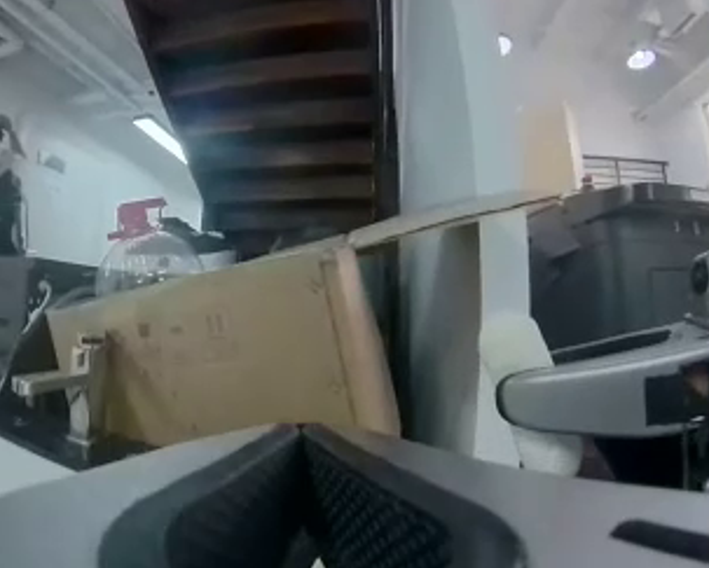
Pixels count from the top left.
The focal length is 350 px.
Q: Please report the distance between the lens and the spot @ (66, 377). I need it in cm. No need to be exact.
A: 37 cm
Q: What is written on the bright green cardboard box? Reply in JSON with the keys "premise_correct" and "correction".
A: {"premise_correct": false, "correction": "The cardboard box is brown, not bright green, and its faint printed marks are too blurry to read."}
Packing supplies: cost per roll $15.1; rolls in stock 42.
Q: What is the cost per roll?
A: $15.1 per roll
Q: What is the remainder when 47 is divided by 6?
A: The remainder is 5, because 6 times 7 is 42 and 47 minus 42 is 5.
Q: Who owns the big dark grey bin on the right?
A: The photo can't tell me who owns the bin.
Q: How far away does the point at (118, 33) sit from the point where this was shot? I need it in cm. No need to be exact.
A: 169 cm
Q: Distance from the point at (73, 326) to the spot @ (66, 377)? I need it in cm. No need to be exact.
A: 14 cm
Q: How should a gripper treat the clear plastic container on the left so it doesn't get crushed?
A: Grip it gently, without squeezing hard.
